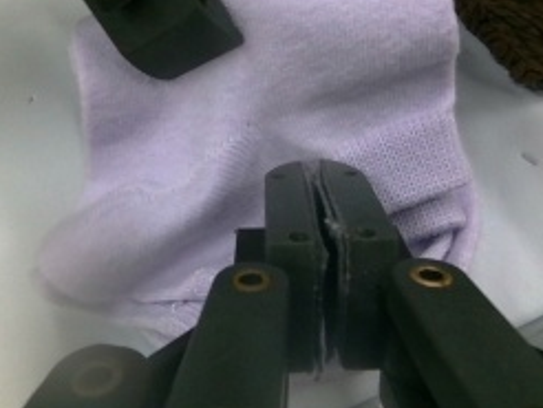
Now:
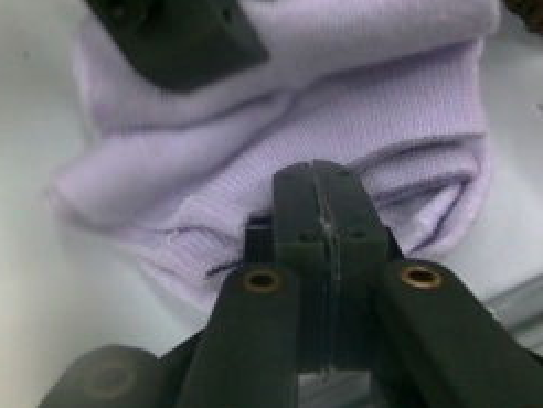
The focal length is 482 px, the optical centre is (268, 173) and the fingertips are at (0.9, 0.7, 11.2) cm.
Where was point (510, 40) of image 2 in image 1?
[495, 90]
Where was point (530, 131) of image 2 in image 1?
[515, 178]
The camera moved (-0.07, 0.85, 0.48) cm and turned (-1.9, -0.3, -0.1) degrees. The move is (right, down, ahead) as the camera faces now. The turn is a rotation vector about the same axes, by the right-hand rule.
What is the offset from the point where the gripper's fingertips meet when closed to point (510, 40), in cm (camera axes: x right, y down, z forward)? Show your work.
In image 1: (495, 90)
Lens distortion: small
Without the rotation = (495, 90) rotated by (1.9, 0.3, 0.1) degrees = (500, 74)
Shift in y = 74 − 40 = 34 px
Pixels from centre = 74 − 173 = -99 px
Depth = (focal length × move down − pixels from centre × move ahead) / shift = (482 × 0.85 − (-99) × 0.48) / 34 = (409.7 − (-47.52)) / 34 = 457.22 / 34 = 13.4 cm
Right of the camera = (x − centre x) × depth / focal length = (510 − 268) × 13.4 / 482 = 6.7 cm
Down from the camera = (y − centre y) × depth / focal length = (40 − 173) × 13.4 / 482 = -3.7 cm
From the fingertips = (right, down, depth) − fingertips = (6.7, -3.7, 13.4) − (0.9, 0.7, 11.2) = (5.8, -4.4, 2.2) cm
Would the fingertips close on that exact spot? no
